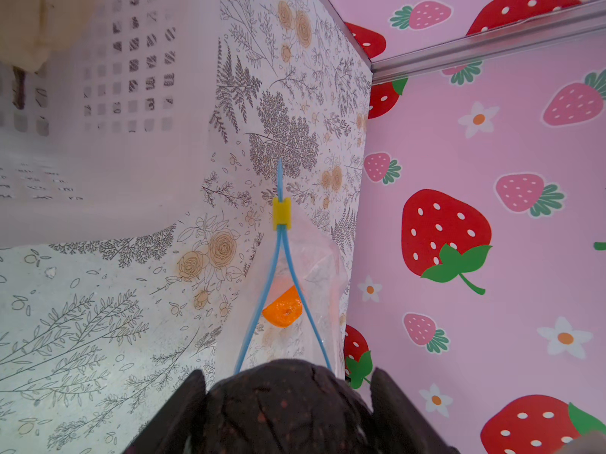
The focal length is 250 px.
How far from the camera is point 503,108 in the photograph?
506 mm

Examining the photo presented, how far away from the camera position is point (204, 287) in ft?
0.883

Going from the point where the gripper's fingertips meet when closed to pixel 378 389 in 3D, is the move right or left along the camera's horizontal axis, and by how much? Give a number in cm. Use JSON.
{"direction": "right", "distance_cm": 3.0}

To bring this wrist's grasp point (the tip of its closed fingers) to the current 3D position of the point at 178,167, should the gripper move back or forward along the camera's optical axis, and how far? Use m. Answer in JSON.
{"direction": "forward", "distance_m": 0.040}

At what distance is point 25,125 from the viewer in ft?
0.491

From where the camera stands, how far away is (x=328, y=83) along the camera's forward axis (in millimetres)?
433

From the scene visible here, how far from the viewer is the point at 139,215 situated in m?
0.116

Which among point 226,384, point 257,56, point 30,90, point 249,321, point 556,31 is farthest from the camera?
point 556,31

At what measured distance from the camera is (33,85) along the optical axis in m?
0.150

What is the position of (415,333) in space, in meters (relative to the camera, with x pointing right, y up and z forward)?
(0.253, -0.228, 0.580)

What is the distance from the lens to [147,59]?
0.451 feet

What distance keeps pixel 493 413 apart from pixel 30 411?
27.20 inches

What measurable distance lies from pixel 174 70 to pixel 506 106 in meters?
0.594

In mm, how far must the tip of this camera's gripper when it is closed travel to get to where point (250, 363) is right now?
287

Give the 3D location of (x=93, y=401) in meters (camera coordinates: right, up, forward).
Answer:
(-0.171, -0.133, 0.191)

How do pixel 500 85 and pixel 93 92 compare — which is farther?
pixel 500 85

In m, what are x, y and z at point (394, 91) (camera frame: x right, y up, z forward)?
(0.209, 0.293, 0.618)

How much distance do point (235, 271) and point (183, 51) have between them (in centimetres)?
22.0

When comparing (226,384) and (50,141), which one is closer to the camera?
(226,384)

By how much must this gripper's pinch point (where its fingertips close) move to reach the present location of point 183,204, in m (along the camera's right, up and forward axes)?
(-0.058, 0.066, 0.041)

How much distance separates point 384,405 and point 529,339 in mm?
573

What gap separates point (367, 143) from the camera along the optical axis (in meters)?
0.653

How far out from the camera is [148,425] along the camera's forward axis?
59 mm

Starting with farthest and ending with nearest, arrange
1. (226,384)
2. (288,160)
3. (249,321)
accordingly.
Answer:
(288,160)
(249,321)
(226,384)

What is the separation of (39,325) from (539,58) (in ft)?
2.467

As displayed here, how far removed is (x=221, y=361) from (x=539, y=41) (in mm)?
697

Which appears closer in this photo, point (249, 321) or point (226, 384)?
point (226, 384)
